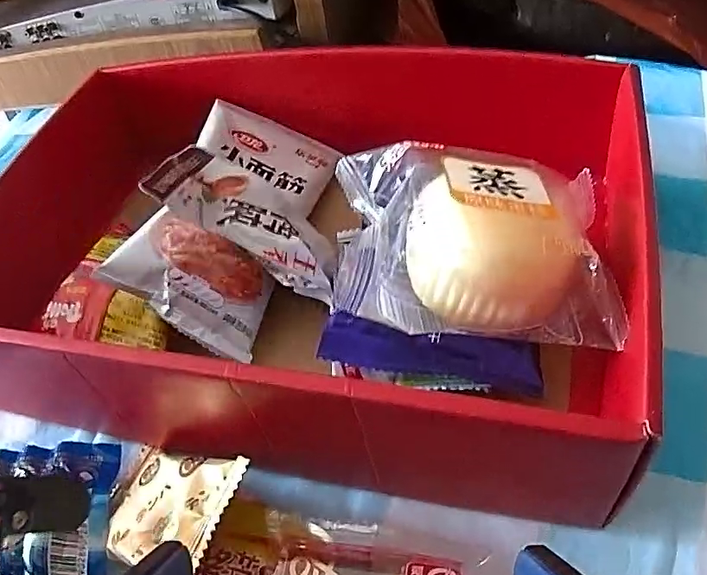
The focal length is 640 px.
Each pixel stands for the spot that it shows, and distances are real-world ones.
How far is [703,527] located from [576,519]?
0.048 meters

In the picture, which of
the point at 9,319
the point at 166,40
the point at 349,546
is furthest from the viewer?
the point at 166,40

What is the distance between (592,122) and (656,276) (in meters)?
0.129

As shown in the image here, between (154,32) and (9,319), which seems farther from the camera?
(154,32)

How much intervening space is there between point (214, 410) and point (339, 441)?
41 mm

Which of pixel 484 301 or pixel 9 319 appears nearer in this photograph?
pixel 484 301

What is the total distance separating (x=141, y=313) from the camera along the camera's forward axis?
258 mm

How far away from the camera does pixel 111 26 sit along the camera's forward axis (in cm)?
45.5

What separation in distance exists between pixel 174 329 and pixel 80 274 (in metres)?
0.056

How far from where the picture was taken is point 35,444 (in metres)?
0.251

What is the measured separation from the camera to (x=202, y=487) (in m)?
0.201

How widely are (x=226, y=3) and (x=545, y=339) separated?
1.070 feet

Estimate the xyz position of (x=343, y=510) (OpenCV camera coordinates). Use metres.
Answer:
(-0.003, 0.077, 0.213)

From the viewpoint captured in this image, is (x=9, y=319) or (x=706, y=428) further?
(x=9, y=319)

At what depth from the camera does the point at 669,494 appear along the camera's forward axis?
19.6cm

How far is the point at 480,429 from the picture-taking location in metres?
0.160

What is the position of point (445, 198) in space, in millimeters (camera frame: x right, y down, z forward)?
(29, -29, 204)

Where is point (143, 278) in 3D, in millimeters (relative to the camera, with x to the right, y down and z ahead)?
(-82, -5, 243)

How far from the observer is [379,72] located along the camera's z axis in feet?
0.960

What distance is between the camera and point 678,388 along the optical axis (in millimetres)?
222

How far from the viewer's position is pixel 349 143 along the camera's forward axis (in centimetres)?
32.8

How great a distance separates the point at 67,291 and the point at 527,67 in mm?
225

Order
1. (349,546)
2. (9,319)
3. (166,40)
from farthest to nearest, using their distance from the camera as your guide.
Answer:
(166,40) > (9,319) > (349,546)
